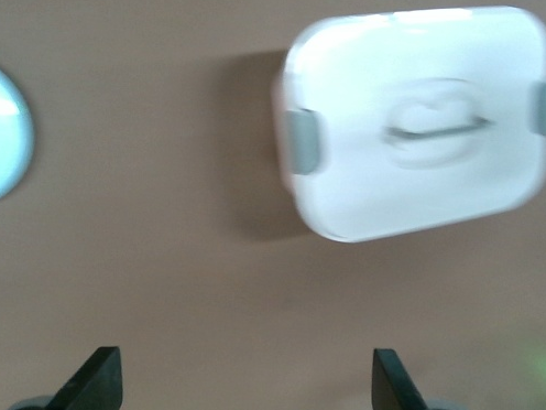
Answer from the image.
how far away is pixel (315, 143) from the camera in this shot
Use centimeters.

Roughly 44.0 centimeters.

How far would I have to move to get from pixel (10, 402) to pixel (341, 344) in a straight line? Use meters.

Roughly 0.477 meters.

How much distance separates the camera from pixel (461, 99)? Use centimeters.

Roughly 48.4 centimeters.

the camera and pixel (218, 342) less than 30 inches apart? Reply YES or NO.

YES.

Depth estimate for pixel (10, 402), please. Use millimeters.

Roughly 558 millimeters.

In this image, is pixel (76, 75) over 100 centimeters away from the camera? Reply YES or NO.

NO.

